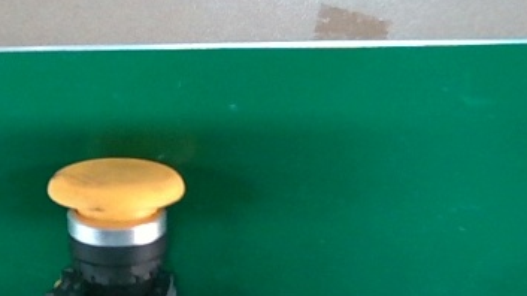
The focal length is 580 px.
- the yellow-capped button at pixel (112,192) major axis length: 3.9 centimeters
- estimated depth of the yellow-capped button at pixel (112,192): 16.1 centimeters
